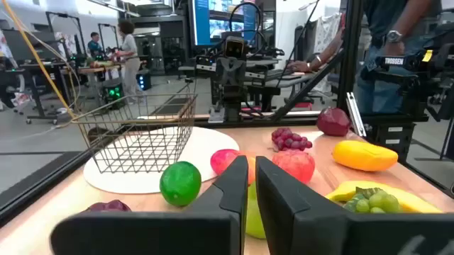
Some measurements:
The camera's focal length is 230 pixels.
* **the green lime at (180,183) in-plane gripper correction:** Left: 3 inches and down: 6 inches.
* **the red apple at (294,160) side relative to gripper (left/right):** Right.
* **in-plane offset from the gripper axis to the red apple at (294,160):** Right: 4 inches and down: 5 inches.
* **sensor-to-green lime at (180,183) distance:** 14 inches.
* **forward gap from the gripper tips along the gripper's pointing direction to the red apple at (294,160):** 10 inches.
